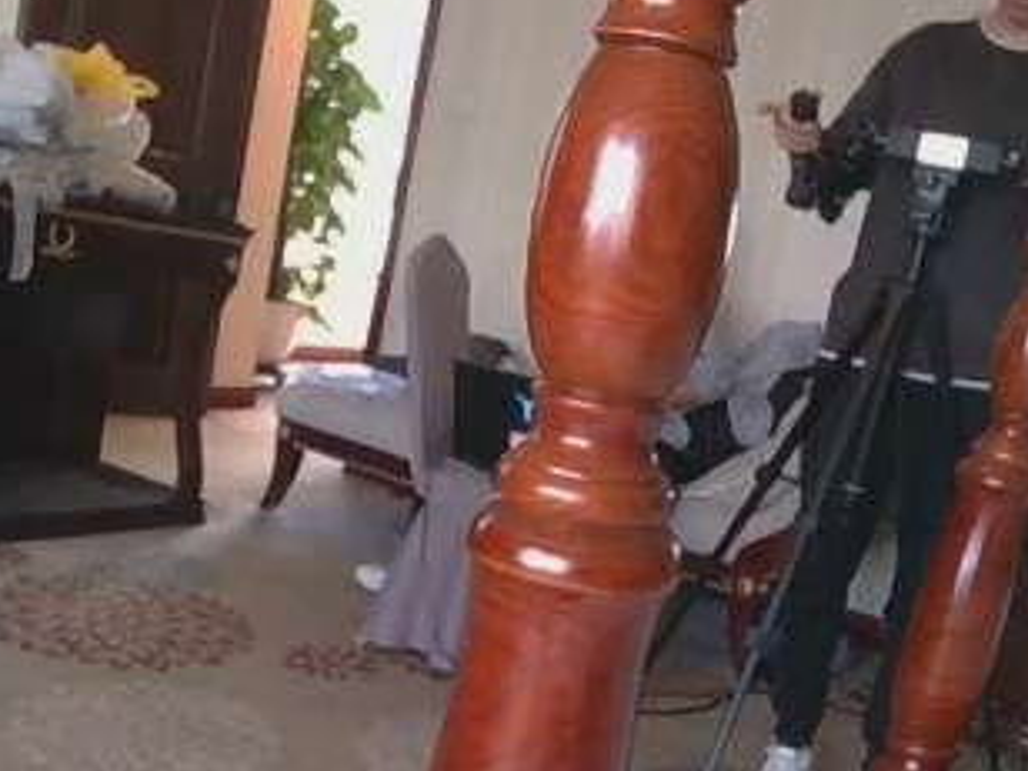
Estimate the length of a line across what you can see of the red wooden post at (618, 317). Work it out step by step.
Actual span ≈ 7.1 cm
Edges: (524, 299), (700, 333)
Span in pixels = √((700 - 524)² + (333 - 299)²) = 179 px
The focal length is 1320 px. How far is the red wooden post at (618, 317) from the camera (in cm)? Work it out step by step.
Distance from the camera = focal length · actual span / span in pixels = 1320 · 7.1 / 179 = 52.4 cm
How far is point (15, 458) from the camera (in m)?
3.473
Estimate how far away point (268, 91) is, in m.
5.039
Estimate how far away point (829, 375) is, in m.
2.325
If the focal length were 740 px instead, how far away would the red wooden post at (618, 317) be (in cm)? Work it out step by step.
Distance from the camera = focal length · actual span / span in pixels = 740 · 7.1 / 179 = 29.4 cm
